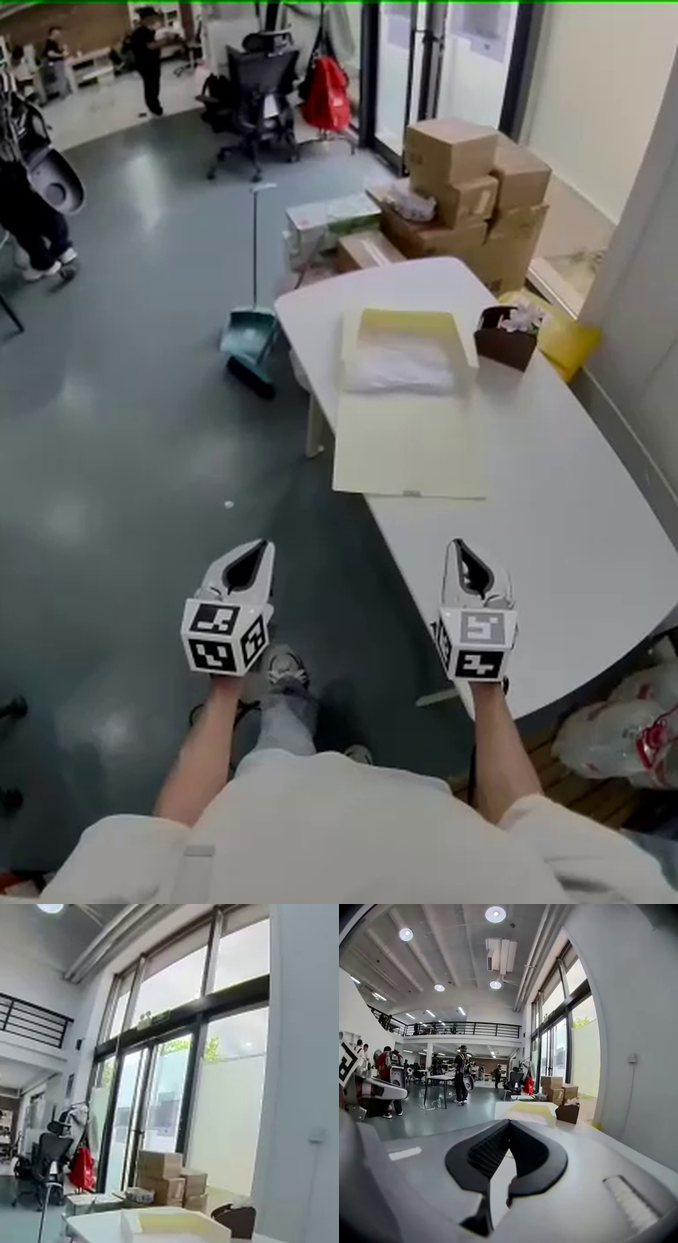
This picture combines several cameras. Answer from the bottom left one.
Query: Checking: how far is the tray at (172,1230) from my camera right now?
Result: 656 mm
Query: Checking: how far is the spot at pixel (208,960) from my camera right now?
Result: 2870 mm
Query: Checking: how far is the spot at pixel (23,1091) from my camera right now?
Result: 5601 mm
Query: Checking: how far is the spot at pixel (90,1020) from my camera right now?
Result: 4486 mm
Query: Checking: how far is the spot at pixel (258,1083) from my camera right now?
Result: 1870 mm
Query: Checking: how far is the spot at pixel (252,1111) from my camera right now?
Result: 1817 mm
